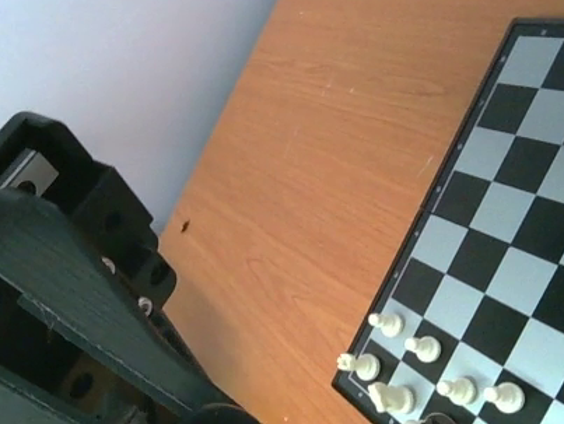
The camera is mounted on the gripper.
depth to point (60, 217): 0.121m
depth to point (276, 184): 0.550m
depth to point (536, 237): 0.309m
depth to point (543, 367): 0.282m
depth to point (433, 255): 0.359m
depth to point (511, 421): 0.284m
